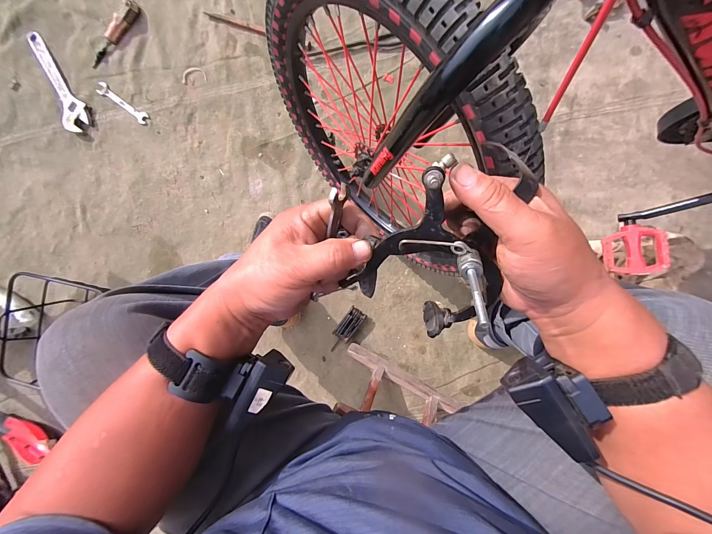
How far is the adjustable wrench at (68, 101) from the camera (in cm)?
73.3
